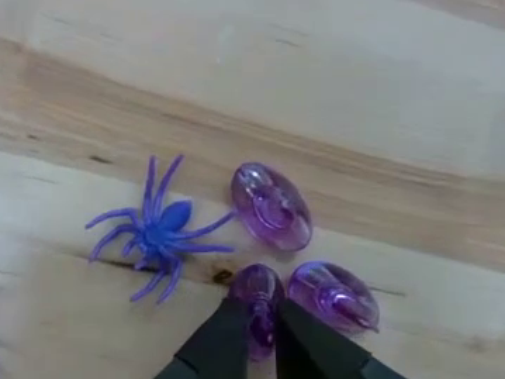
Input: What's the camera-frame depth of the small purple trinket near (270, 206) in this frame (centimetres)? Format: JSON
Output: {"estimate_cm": 10.5}
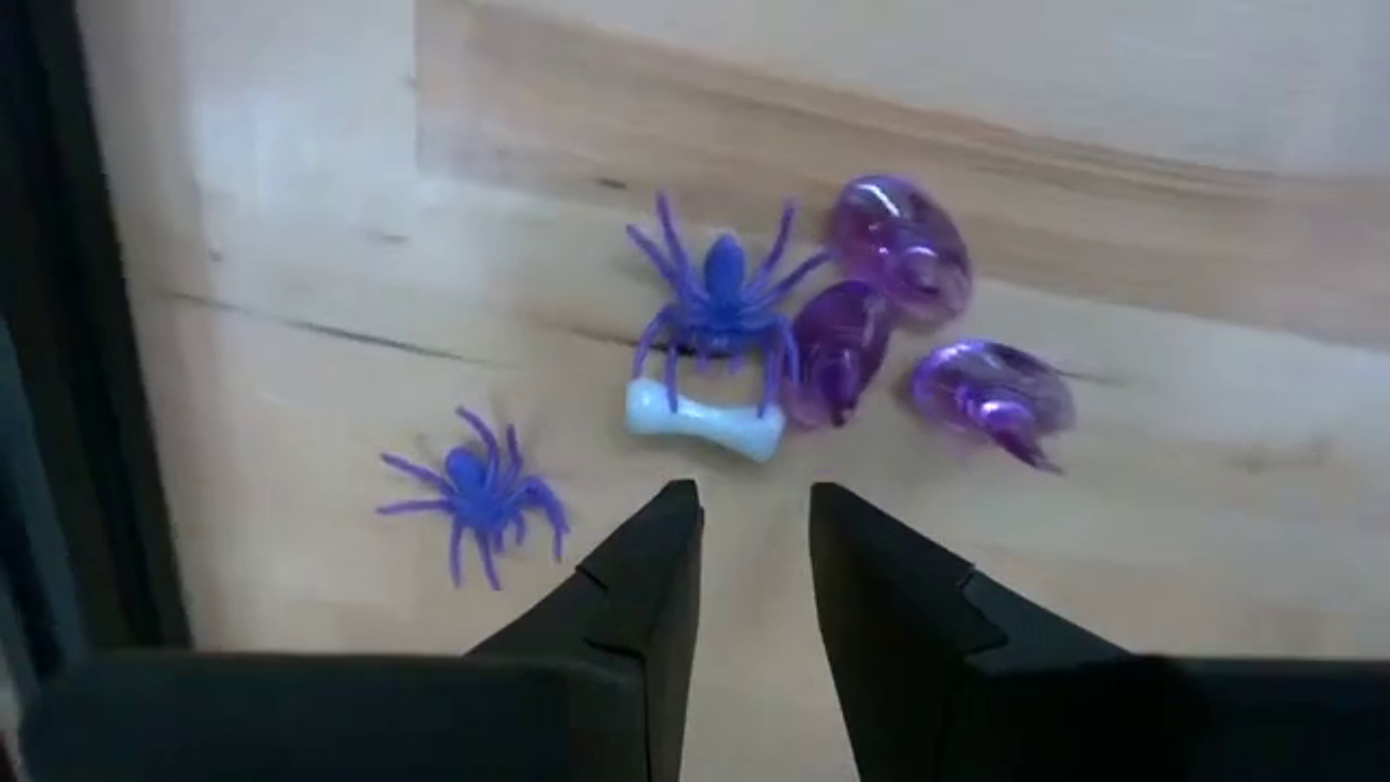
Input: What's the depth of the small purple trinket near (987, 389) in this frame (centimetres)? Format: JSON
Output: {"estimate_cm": 10.4}
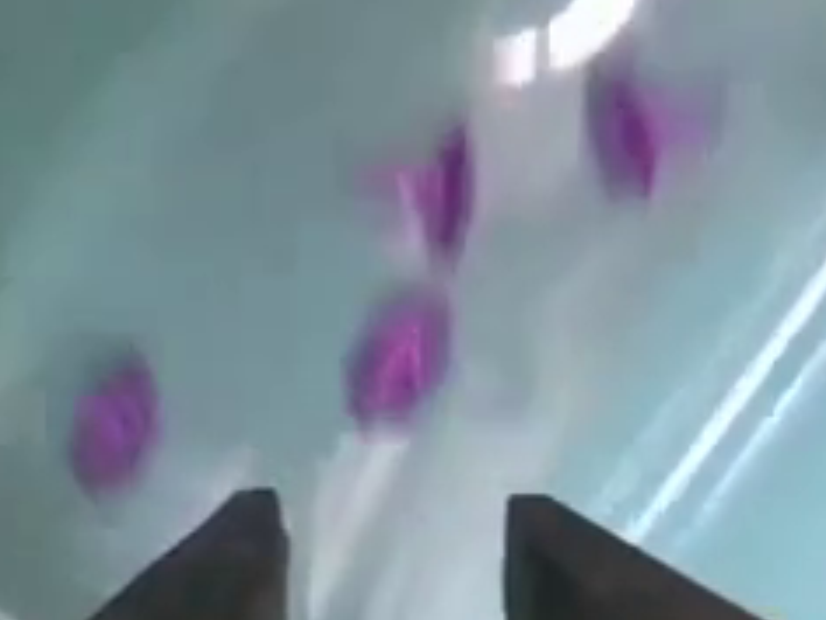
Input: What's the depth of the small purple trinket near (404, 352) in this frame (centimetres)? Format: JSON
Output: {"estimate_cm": 18.9}
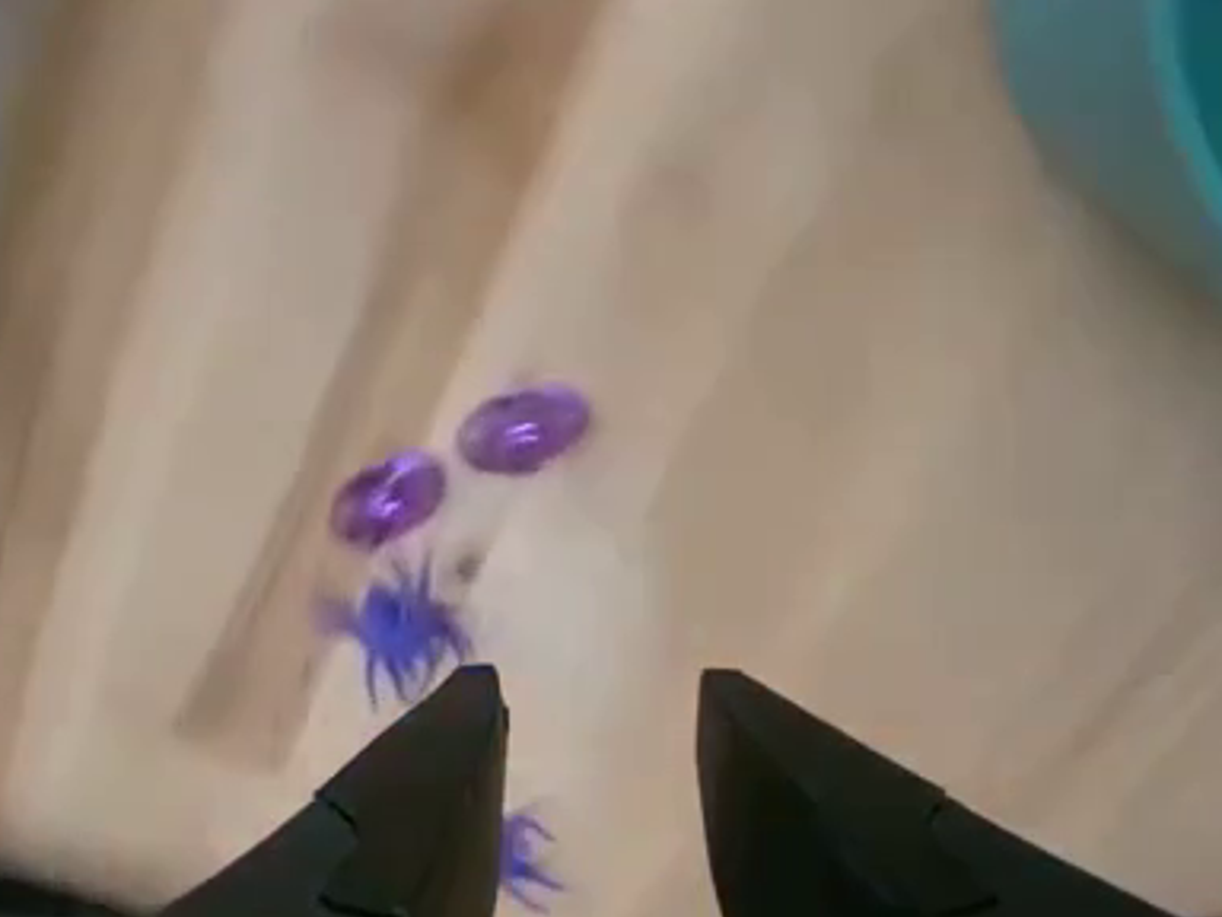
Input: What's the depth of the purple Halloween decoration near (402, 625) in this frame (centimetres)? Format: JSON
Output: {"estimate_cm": 20.6}
